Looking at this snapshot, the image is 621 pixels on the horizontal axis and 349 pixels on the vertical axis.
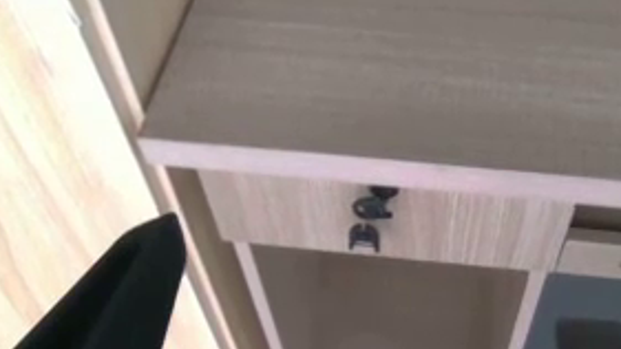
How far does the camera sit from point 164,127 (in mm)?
535

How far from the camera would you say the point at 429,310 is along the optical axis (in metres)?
1.059

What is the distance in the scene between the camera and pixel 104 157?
1.874 feet

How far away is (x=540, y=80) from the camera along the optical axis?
53.8 centimetres

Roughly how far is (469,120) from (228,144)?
6.55 inches

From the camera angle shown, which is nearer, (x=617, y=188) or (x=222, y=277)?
(x=617, y=188)

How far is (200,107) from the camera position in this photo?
1.783 ft

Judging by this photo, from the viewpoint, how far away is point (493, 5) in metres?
0.594

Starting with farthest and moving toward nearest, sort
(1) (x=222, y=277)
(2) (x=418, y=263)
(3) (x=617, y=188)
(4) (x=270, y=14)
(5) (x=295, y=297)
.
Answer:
(2) (x=418, y=263)
(5) (x=295, y=297)
(1) (x=222, y=277)
(4) (x=270, y=14)
(3) (x=617, y=188)

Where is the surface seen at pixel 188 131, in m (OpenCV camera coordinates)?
(-0.082, -0.027, 0.530)

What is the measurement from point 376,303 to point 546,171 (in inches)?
24.50

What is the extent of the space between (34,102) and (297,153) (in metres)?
0.184

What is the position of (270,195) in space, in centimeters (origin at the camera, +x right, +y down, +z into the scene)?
(-3.0, 1.8, 57.3)

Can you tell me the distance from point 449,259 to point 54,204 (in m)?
0.328

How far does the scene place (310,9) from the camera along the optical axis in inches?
23.81

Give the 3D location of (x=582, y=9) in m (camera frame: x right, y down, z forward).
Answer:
(0.215, -0.129, 0.585)

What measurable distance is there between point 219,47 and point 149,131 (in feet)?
0.302

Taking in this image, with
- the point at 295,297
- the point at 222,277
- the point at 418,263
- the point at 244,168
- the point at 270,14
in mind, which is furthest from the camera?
the point at 418,263

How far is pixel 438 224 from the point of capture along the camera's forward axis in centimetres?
56.4

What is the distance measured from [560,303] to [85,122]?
0.898 meters

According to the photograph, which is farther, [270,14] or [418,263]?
[418,263]

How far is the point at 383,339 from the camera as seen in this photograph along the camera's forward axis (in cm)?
103.7
